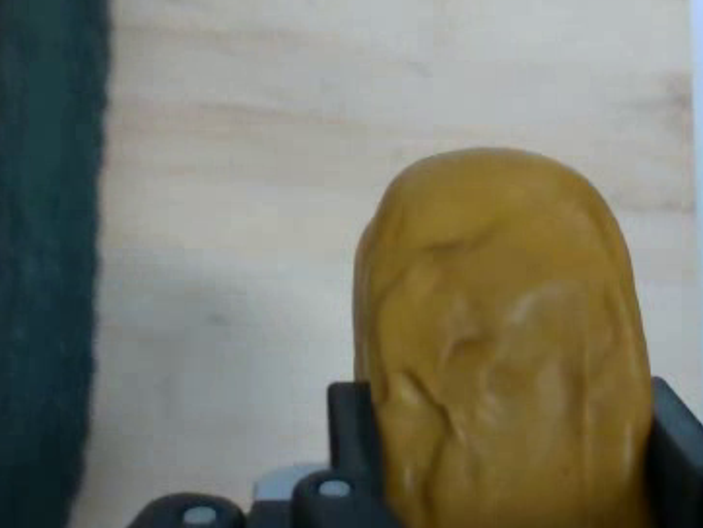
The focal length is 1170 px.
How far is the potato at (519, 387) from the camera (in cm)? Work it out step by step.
Actual size ≈ 4.2 cm
Edges: (371, 397), (648, 379)
Size in pixels = sqrt((648 - 371)^2 + (397 - 379)^2) = 278 px
Depth = focal length * actual size / size in pixels = 1170 * 4.2 / 278 = 17.7 cm
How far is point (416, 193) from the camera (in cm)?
19.1
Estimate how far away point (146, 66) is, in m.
0.355
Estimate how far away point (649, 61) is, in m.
0.376
